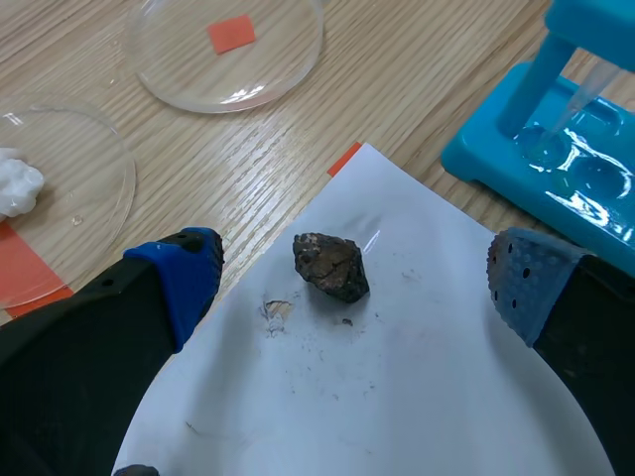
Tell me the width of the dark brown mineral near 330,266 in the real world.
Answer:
2.4 centimeters.
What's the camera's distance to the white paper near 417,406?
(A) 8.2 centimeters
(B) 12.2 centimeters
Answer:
B
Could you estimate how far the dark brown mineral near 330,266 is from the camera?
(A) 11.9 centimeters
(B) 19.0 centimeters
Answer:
A
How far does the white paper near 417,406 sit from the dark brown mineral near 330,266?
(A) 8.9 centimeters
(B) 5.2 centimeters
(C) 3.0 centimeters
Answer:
B
